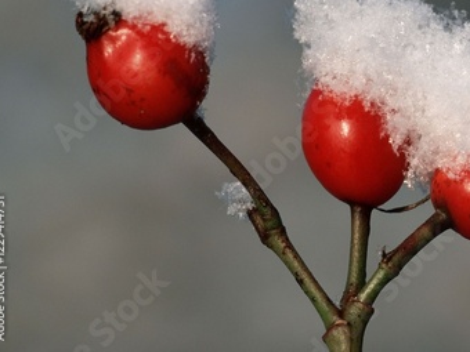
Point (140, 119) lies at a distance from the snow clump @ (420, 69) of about 0.031 meters.
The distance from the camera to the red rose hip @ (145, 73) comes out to 0.147 meters.
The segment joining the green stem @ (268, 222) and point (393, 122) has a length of 0.017 meters.
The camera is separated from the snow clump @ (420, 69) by 0.157 meters.
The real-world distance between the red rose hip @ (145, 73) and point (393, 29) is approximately 0.028 meters.
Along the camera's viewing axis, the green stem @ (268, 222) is 0.150 meters out.
